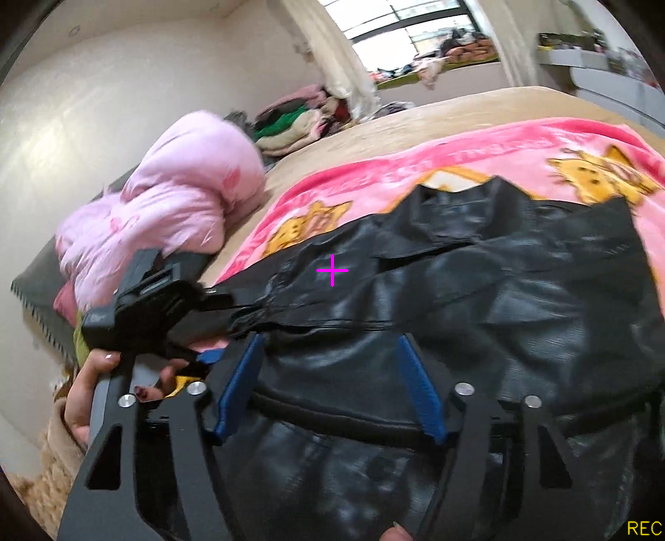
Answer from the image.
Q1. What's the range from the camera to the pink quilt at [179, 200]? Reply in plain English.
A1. Close to 0.621 metres.

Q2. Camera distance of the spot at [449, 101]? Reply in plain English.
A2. I'd say 1.072 metres.

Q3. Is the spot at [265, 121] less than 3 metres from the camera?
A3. yes

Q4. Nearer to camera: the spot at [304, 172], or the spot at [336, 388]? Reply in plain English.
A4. The spot at [336, 388] is closer.

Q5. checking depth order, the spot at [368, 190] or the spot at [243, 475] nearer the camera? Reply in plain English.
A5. The spot at [243, 475] is in front.

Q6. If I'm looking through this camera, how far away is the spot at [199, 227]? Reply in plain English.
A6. 0.670 metres, roughly.

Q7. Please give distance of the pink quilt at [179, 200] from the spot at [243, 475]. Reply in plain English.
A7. Straight line: 0.702 metres.

